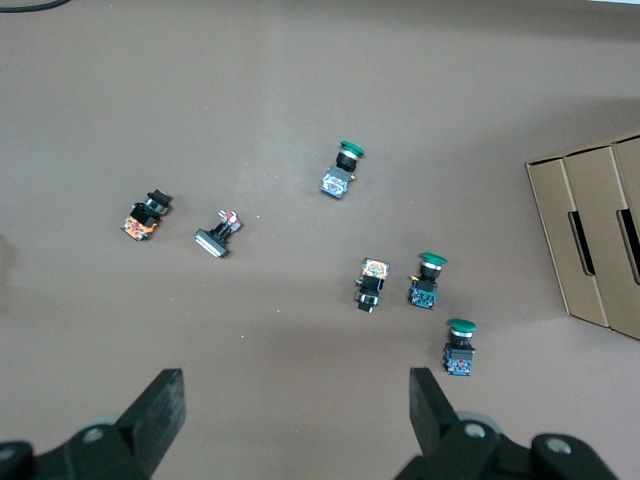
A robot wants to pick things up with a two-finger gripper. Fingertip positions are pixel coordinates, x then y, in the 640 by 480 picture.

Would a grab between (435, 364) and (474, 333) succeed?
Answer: Yes

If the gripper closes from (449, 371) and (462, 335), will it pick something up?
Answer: No

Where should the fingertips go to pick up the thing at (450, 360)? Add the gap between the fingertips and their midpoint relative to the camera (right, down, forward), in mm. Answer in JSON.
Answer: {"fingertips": [[438, 343], [476, 347]], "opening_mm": 58, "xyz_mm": [204, 157, 582]}

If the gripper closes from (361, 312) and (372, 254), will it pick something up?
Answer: Yes

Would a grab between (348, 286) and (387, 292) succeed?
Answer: Yes

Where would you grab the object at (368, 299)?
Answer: [[351, 279], [386, 289]]

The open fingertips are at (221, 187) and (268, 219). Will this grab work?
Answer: No

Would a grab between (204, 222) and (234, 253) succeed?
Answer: Yes

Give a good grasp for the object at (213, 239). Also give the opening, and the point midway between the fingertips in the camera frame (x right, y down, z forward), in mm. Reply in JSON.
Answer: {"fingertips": [[217, 205], [221, 261]], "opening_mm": 83, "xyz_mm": [-153, -12, 575]}

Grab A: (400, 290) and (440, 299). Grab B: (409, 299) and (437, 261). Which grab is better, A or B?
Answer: A

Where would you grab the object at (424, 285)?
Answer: [[406, 274], [441, 284]]

